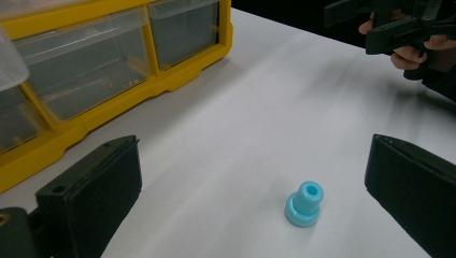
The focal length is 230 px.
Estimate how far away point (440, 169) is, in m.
0.06
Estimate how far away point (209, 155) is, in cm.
23.3
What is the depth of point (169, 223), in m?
0.18
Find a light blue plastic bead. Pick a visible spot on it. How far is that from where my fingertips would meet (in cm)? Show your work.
Where the fingertips would meet: pixel (248, 144), depth ≈ 11.4 cm
Light blue plastic bead: pixel (302, 201), depth ≈ 17.0 cm
Forward = object depth − fingertip depth = 17.0 − 11.4 = 5.6 cm
Right of the fingertips ≈ 4.5 cm
Down from the fingertips ≈ 4.5 cm
Straight-line distance = √(forward² + right² + down²) = √(5.6² + 4.5² + 4.5²) = 8.5 cm
